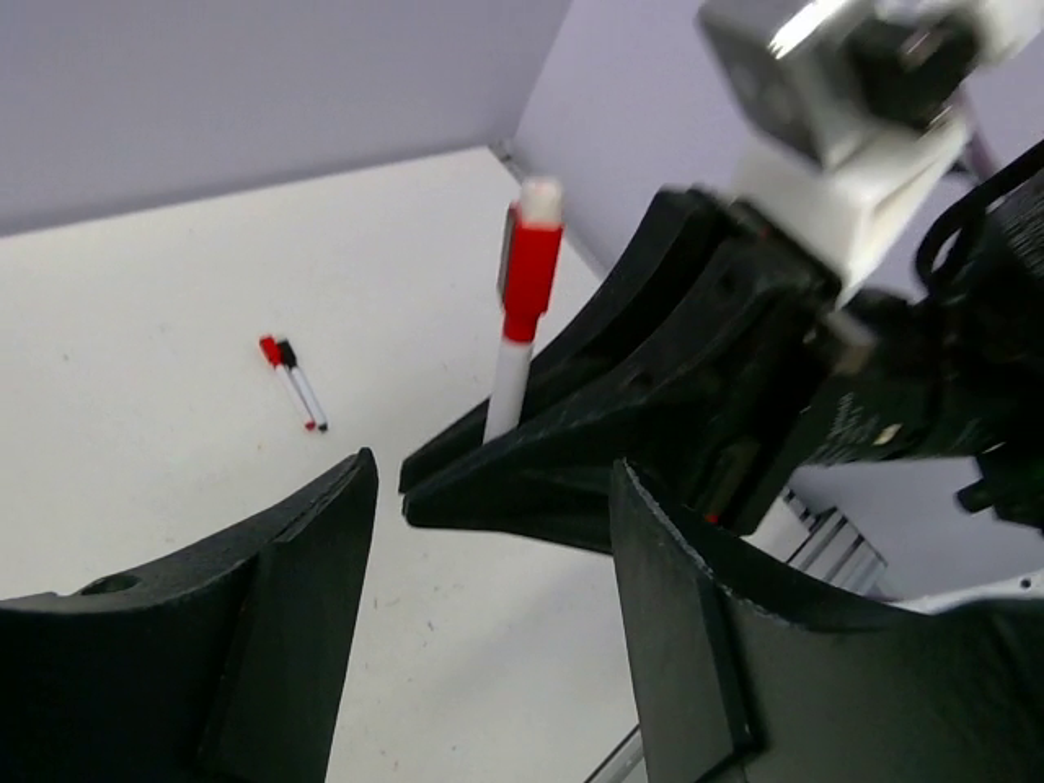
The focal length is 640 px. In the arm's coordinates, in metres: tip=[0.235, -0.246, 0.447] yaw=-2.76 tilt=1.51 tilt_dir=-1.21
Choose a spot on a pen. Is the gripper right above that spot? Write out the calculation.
Pen: pixel (509, 384)
Spot straight below the gripper: (289, 728)
Error right in the picture ≈ 0.005 m
Error up in the picture ≈ 0.030 m
Picture right, in the arm's axes = (cos(yaw), sin(yaw)) = (cos(-2.76), sin(-2.76)) = (-0.928, -0.372)
Picture up, in the arm's axes = (-sin(yaw), cos(yaw)) = (0.372, -0.928)
Move = error right × picture right + error up × picture up = 0.005 × (-0.928, -0.372) + 0.030 × (0.372, -0.928) = (0.007, -0.030) m
New position = tip + move = (0.235, -0.246) + (0.007, -0.030) = (0.242, -0.276) m
Distance to move = √(0.007² + (-0.030)²) = 0.031 m
Lined up (within 0.02 m)? 0.031 ≥ 0.02, so no
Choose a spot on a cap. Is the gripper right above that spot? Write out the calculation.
Cap: pixel (530, 269)
Spot straight below the gripper: (289, 728)
Error right in the picture ≈ -0.003 m
Error up in the picture ≈ 0.039 m
Picture right, in the arm's axes = (cos(yaw), sin(yaw)) = (cos(-2.76), sin(-2.76)) = (-0.928, -0.372)
Picture up, in the arm's axes = (-sin(yaw), cos(yaw)) = (0.372, -0.928)
Move = error right × picture right + error up × picture up = -0.003 × (-0.928, -0.372) + 0.039 × (0.372, -0.928) = (0.017, -0.035) m
New position = tip + move = (0.235, -0.246) + (0.017, -0.035) = (0.252, -0.281) m
Distance to move = √(0.017² + (-0.035)²) = 0.039 m
Lined up (within 0.02 m)? 0.039 ≥ 0.02, so no
